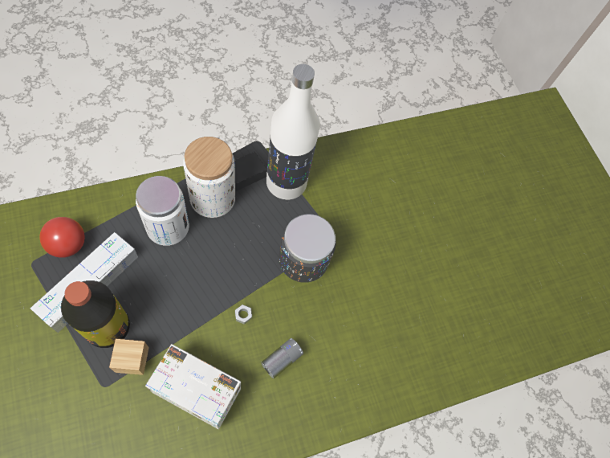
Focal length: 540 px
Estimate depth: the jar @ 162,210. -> about 82.0 cm
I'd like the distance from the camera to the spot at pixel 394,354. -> about 89.3 cm
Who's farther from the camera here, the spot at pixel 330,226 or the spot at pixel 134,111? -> the spot at pixel 134,111
